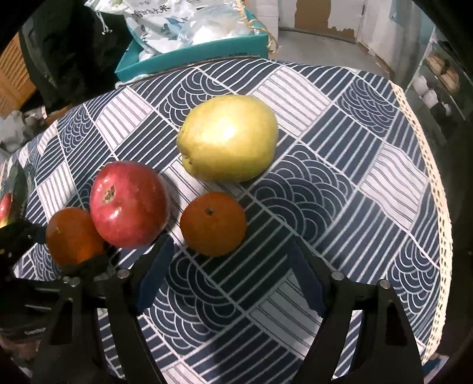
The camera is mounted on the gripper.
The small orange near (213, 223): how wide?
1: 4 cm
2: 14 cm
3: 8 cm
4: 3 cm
1
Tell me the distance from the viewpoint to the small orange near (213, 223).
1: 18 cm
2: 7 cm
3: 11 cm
3
